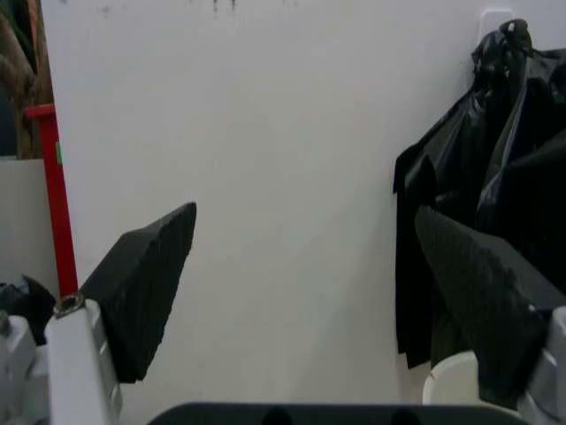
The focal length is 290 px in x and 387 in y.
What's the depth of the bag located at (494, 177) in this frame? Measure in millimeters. approximately 433 mm
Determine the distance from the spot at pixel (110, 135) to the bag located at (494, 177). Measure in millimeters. approximately 641 mm
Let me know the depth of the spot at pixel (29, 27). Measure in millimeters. approximately 1084 mm
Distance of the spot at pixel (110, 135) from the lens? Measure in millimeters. approximately 517 mm
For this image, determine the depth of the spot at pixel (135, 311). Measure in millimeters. approximately 81 mm
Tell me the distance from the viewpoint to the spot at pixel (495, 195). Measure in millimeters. approximately 431 mm
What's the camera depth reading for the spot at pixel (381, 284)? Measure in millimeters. approximately 535 mm
